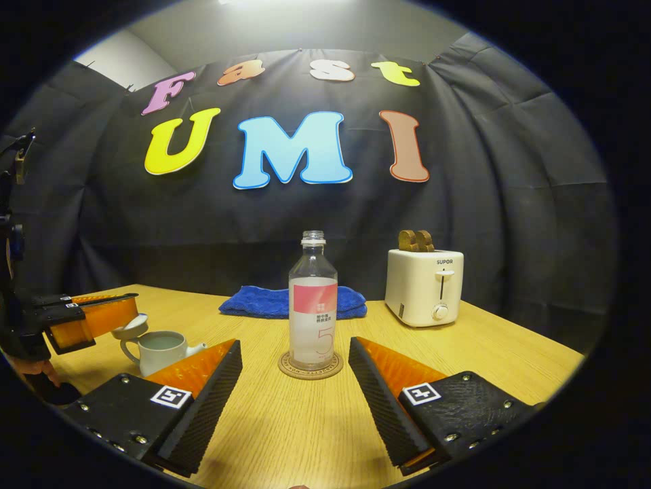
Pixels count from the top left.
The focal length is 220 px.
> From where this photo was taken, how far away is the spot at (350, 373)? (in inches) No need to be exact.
10 in
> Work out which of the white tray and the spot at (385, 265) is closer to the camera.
not in view
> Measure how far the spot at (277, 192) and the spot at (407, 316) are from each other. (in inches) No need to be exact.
19 in
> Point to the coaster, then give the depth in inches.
(291, 370), 10 in
